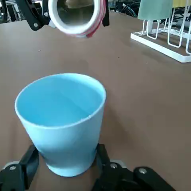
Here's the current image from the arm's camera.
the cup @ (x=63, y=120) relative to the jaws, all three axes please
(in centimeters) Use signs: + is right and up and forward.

-0.8, 2.4, 2.7

